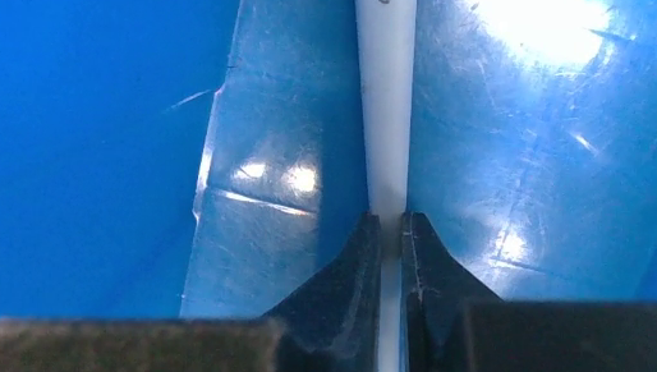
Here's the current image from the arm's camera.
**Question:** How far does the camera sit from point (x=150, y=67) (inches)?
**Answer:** It's 4.2 inches away.

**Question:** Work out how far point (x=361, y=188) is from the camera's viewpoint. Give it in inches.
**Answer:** About 6.0 inches.

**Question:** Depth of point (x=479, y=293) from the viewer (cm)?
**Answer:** That's 8.7 centimetres.

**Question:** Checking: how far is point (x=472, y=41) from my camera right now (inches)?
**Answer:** Approximately 5.3 inches.

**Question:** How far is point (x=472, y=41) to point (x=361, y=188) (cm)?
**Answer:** Best guess: 4.9 centimetres.

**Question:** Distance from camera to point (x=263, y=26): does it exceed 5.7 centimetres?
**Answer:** Yes.

